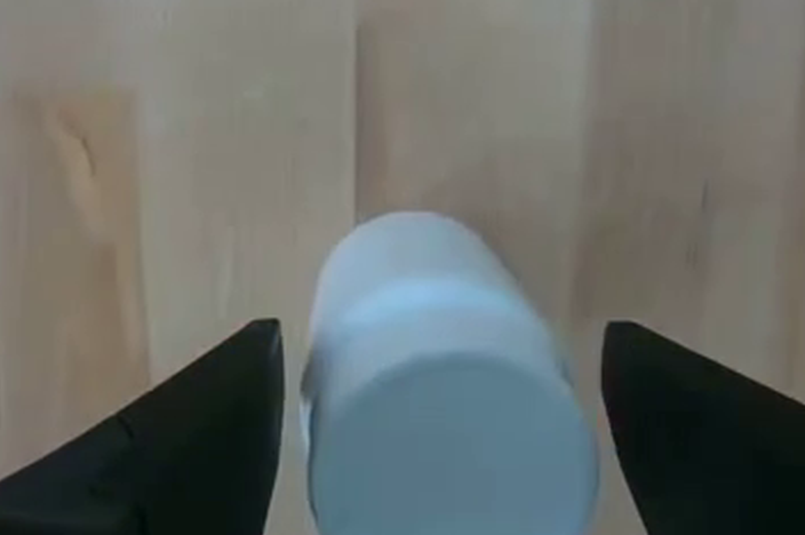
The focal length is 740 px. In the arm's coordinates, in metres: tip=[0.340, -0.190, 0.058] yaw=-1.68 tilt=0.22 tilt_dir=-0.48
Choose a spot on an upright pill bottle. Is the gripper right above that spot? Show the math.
Upright pill bottle: at (447, 405)
Where the gripper would land: (448, 353)
Error right in the picture ~ -0.003 m
Error up in the picture ~ 0.000 m
Picture right, in the arm's axes = (cos(yaw), sin(yaw)) = (cos(-1.68), sin(-1.68)) = (-0.109, -0.994)
Picture up, in the arm's axes = (-sin(yaw), cos(yaw)) = (0.994, -0.109)
Move = error right * picture right + error up * picture up = -0.003 * (-0.109, -0.994) + 0.000 * (0.994, -0.109) = (0.000, 0.003) m
New position = tip + move = (0.340, -0.190) + (0.000, 0.003) = (0.340, -0.187) m
Distance to move = sqrt(0.000**2 + 0.003**2) = 0.003 m
Lined up (within 0.02 m)? 0.003 < 0.02, so yes
